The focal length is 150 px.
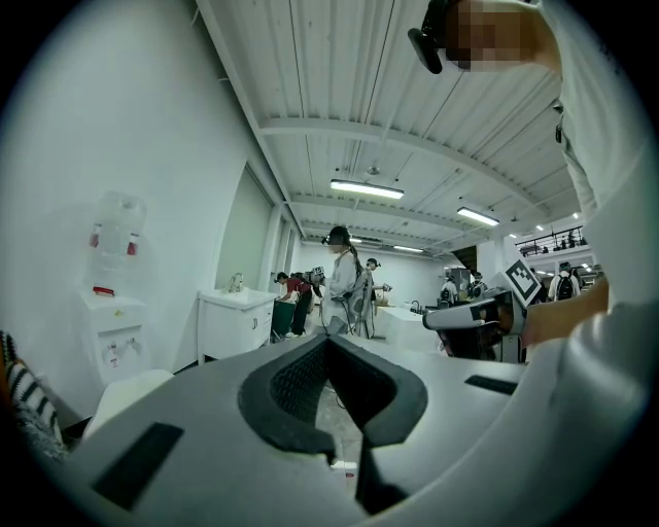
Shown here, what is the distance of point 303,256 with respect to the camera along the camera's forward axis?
449.6 cm

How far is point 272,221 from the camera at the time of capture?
3.272 m

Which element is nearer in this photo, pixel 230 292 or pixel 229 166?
pixel 229 166

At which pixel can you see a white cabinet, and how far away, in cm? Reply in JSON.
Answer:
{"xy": [234, 321], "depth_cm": 122.3}

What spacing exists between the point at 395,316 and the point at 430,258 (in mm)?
3014

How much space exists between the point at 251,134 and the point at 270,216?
5.979 ft

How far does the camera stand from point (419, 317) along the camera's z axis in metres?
2.633

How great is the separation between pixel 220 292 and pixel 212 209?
88.1 cm

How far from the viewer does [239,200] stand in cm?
198.8

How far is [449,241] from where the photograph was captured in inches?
160.65

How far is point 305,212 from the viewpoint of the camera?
410.5 cm

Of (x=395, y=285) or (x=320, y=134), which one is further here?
(x=395, y=285)

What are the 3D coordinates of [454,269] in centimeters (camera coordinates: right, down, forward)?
(423.4, 36.2, 424.1)

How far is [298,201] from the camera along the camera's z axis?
3377mm

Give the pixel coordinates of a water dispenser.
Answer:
[115,302]

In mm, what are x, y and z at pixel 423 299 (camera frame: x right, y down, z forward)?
(3124, 1303, 4387)

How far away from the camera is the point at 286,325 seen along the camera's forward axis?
247.5 centimetres

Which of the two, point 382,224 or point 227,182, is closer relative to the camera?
point 227,182

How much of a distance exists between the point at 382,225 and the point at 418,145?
9.569 ft
